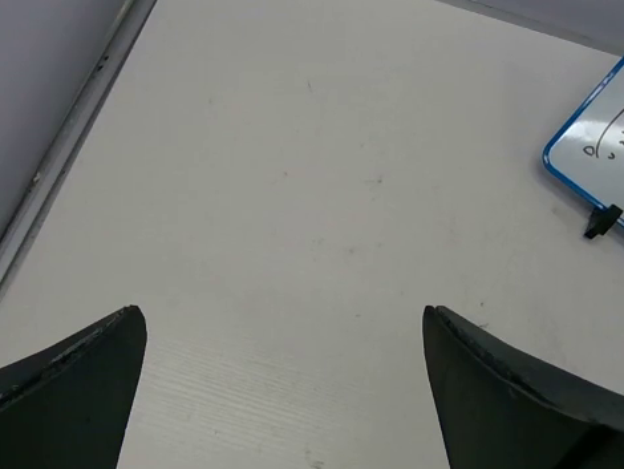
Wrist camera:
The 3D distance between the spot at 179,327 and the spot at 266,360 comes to 7.8 centimeters.
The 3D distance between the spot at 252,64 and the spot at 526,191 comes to 32.2 centimeters.
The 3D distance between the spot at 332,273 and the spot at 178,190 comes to 16.4 centimeters.
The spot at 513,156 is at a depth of 57.1 centimeters.
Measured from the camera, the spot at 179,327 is 43.8 centimeters away.
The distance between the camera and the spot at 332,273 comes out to 48.0 centimeters.
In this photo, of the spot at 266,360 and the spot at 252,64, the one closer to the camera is the spot at 266,360.
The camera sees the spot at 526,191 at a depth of 55.3 centimeters.
